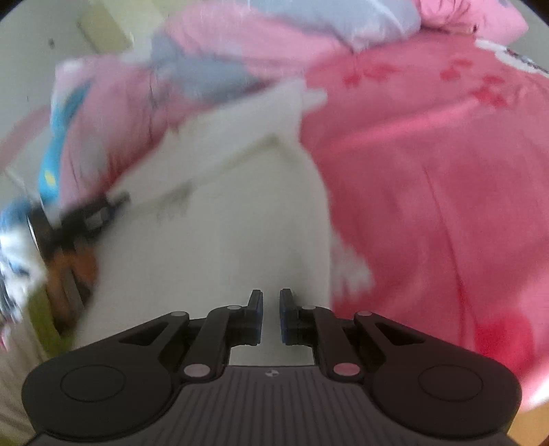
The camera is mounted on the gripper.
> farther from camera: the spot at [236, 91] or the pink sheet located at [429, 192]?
spot at [236, 91]
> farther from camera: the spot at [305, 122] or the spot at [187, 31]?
spot at [187, 31]
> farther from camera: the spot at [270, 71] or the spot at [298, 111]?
spot at [270, 71]
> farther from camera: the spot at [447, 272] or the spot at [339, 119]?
spot at [339, 119]
